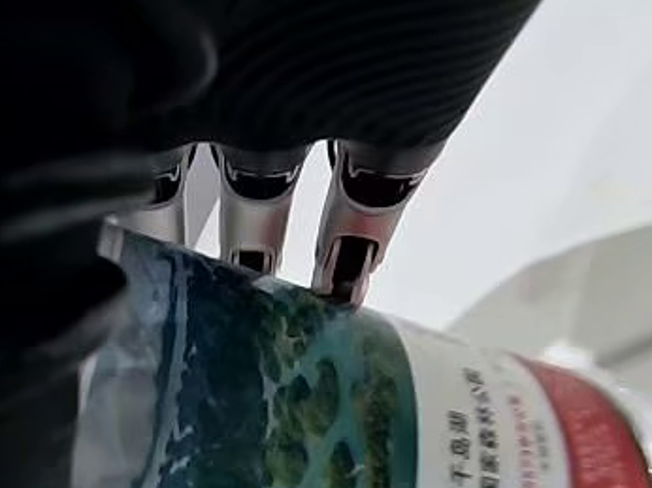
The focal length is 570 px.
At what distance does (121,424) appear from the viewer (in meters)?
0.069

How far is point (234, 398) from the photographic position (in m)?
0.079

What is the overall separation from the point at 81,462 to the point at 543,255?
0.161m

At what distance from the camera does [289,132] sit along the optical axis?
8.0 centimetres

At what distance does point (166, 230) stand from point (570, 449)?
89mm

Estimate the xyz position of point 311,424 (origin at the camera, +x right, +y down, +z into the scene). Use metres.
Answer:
(-0.002, 0.027, 0.083)

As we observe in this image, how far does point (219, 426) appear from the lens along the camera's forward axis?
76 mm

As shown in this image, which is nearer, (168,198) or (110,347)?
(110,347)

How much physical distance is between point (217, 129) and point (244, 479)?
0.048 m

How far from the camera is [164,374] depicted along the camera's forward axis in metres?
0.076

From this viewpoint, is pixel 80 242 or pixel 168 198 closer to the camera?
pixel 80 242

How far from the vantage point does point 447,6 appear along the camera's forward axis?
63 mm

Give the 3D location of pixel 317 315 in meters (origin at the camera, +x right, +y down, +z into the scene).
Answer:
(-0.002, 0.012, 0.098)

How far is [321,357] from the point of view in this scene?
9.2 cm

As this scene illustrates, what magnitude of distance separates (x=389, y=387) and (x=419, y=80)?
4.8 cm

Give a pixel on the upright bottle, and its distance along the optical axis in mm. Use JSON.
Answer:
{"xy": [379, 468], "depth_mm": 87}

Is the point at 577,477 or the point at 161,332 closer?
the point at 161,332

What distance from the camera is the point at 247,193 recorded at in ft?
0.422
